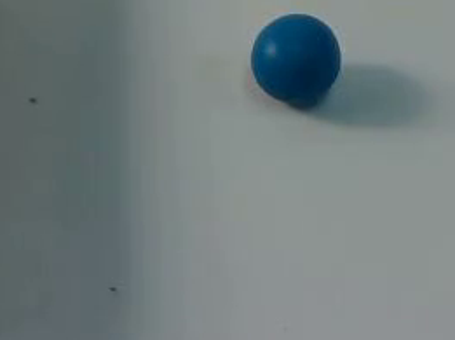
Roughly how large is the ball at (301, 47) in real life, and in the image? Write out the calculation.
Actual size ≈ 4.3 cm
Edges: (275, 100), (316, 18)
Apparent size = √((316 − 275)² + (100 − 18)²) = 92 px
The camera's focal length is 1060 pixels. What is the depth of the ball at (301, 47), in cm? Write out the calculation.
Depth = focal length × actual size / apparent size = 1060 × 4.3 / 92 = 49.5 cm
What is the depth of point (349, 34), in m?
0.565
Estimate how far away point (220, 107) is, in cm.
52.8
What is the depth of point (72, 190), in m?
0.492
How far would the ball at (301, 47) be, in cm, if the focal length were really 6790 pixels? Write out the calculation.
Depth = focal length × actual size / apparent size = 6790 × 4.3 / 92 = 317.4 cm
